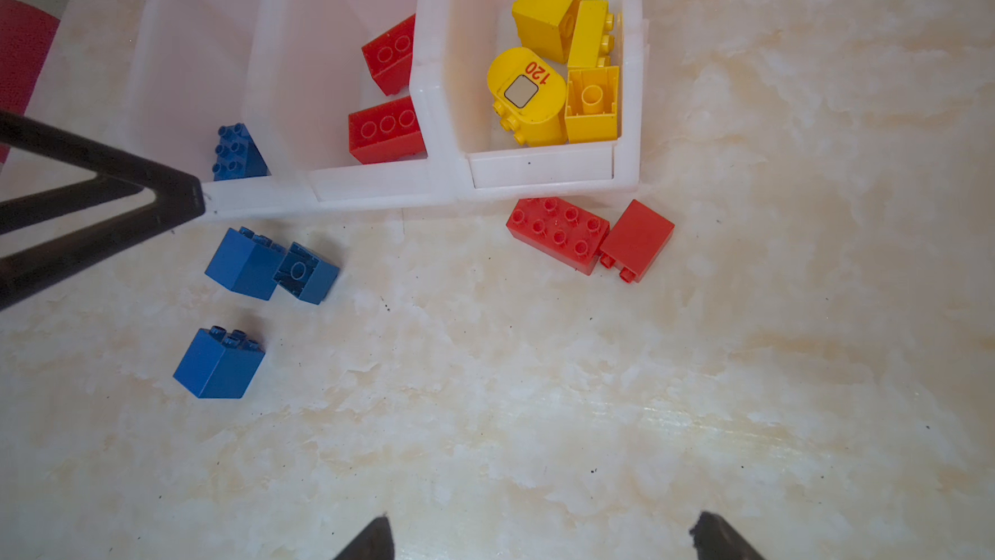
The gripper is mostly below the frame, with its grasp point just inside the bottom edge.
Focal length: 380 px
Prompt: How far do the fingertips need to slide left or right to match up with the oblong red brick at x=556, y=233?
Response: 9 millimetres to the right

Prompt: How far do the fingertips need to slide left or right to match up with the red block at x=635, y=240?
Response: 59 millimetres to the right

Prompt: How far do the fingertips need to slide left or right to match up with the lone blue brick at x=219, y=365?
Response: 235 millimetres to the left

Prompt: How far from the camera would you say the red block at x=635, y=240 is?
Response: around 242 millimetres

Prompt: Depth to the oblong red brick at x=556, y=233, please.
Response: around 247 millimetres

Prompt: Distance the end effector must still advance to come level with the lone blue brick at x=219, y=365?
Response: around 169 millimetres

